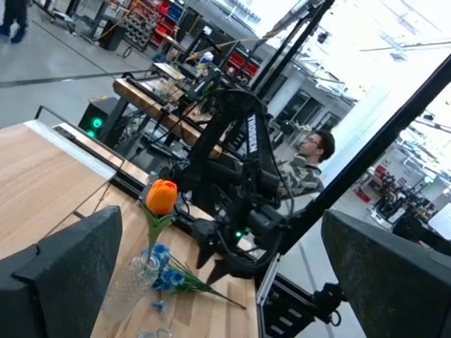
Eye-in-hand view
### Give me the width of the orange tulip @ (161, 201), please.
About 3.5 cm, judging by the image.

### Determine the length of the vase @ (133, 284).
It's 14.1 cm long.

### gripper aperture needed for the vase @ (133, 284)?
Somewhere near 5.2 cm.

